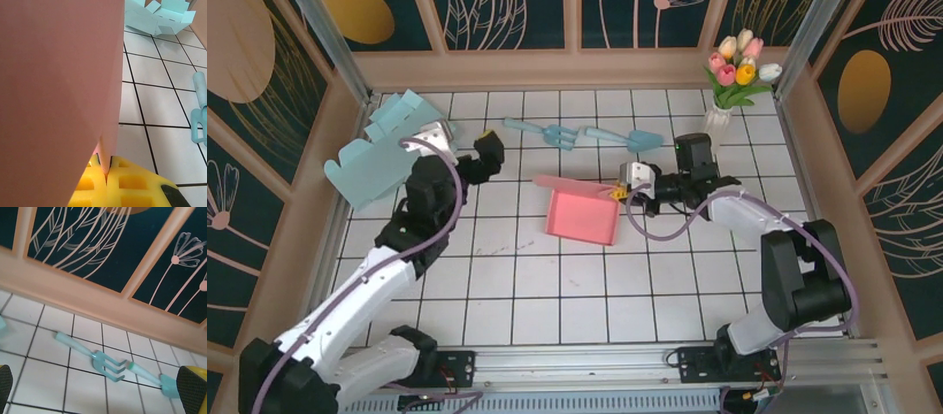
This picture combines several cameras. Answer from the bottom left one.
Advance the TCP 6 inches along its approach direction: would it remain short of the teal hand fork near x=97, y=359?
yes
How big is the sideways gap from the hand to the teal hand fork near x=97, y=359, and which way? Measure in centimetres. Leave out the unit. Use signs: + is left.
-1.1
